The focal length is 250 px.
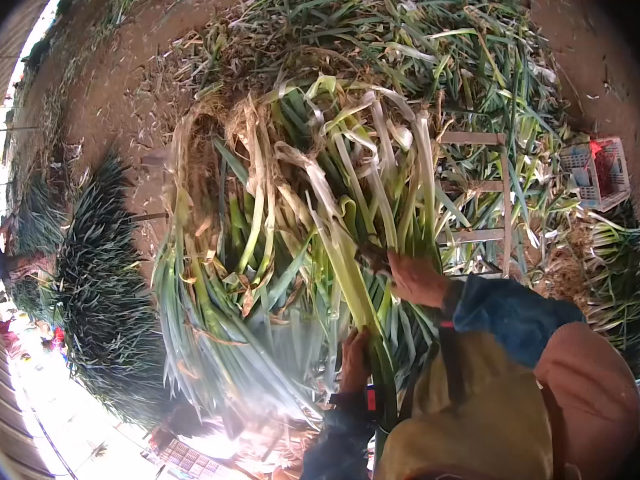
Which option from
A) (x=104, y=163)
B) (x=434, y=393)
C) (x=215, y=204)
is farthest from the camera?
(x=104, y=163)

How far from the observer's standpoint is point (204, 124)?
1.860ft

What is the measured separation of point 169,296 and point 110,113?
188.1 cm

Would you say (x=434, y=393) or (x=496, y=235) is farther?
(x=496, y=235)

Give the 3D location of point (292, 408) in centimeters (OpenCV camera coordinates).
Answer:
(-8.1, 50.9, 61.7)

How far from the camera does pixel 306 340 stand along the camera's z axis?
0.634 m

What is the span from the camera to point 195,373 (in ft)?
1.927

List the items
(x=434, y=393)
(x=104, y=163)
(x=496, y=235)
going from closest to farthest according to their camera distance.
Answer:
(x=434, y=393) → (x=496, y=235) → (x=104, y=163)

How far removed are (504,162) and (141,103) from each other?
2.088m

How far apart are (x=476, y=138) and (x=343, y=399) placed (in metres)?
0.906

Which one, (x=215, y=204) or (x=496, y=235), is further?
(x=496, y=235)

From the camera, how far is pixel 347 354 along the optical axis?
426mm

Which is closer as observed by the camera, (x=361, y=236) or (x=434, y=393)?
(x=434, y=393)

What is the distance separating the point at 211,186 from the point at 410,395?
2.258 feet

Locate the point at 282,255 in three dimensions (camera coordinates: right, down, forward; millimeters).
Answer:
(-90, 37, 594)

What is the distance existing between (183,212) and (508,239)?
103.8 centimetres

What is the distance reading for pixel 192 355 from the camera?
1.881ft

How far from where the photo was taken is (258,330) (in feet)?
1.962

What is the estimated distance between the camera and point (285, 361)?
2.135ft

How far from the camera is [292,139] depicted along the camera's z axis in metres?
0.603

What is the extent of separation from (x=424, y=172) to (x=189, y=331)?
755 mm

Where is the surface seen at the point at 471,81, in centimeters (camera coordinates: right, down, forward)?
(65.9, -68.2, 74.4)

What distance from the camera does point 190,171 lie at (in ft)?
1.766
